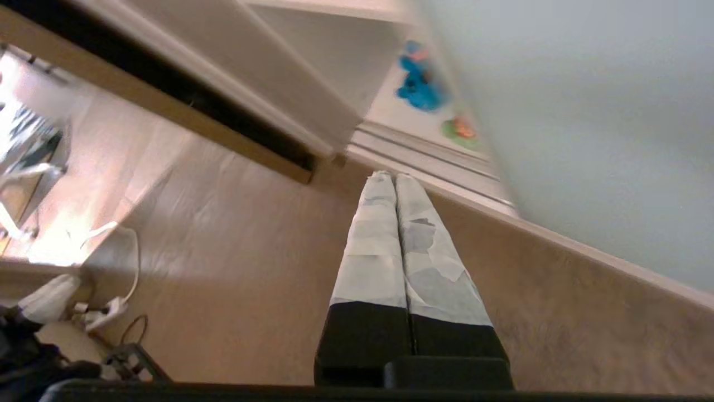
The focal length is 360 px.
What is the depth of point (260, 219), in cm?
118.6
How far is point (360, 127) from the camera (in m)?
0.99
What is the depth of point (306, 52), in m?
0.76
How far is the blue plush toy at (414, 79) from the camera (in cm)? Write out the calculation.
True span ≈ 15.1 cm
Opposite edges: (404, 55), (427, 111)
Span in the image = √((427 - 404)² + (111 - 55)²) = 61 px
Depth = focal length · true span / span in the image = 360 · 15.1 / 61 = 89.1 cm
